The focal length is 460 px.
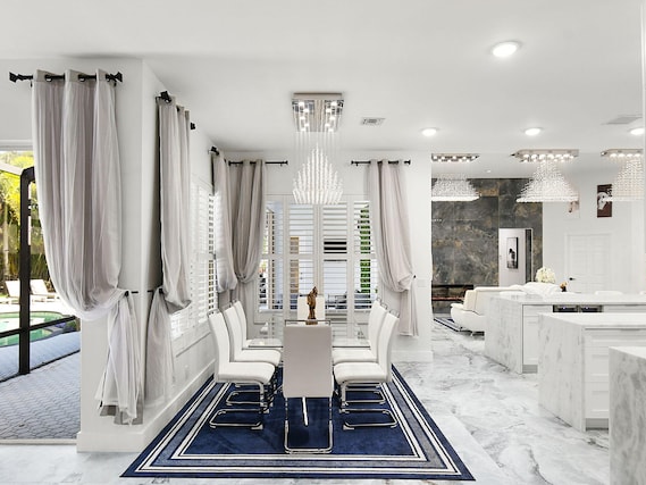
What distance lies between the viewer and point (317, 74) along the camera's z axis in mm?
3584

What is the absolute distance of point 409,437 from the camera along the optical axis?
139 inches

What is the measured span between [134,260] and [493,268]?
28.3 ft

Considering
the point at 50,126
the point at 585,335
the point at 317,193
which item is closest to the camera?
the point at 50,126

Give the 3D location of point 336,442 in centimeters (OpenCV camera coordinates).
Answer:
(10, 148, 345)

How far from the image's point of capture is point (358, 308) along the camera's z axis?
6107 millimetres

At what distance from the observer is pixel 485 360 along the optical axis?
20.2 feet

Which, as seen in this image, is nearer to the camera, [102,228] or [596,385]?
[102,228]

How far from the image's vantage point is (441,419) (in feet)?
12.9

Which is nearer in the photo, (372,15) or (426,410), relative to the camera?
(372,15)

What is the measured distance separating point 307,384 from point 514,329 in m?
3.23

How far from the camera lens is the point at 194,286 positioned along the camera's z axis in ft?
15.7

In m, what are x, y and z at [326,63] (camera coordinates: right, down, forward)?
(0.02, -1.30, 3.38)

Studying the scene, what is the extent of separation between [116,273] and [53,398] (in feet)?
6.79

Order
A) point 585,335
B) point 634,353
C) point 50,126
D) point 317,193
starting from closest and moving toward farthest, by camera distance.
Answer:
point 634,353
point 50,126
point 585,335
point 317,193

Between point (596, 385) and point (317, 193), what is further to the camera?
point (317, 193)

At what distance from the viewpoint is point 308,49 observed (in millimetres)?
3145

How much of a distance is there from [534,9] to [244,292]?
14.7 feet

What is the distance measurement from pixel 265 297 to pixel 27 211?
286 cm

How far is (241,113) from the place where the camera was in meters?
4.51

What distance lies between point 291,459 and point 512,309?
140 inches

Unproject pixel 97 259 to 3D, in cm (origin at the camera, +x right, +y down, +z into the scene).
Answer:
(-153, 12, 310)

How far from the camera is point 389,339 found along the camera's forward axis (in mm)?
3708
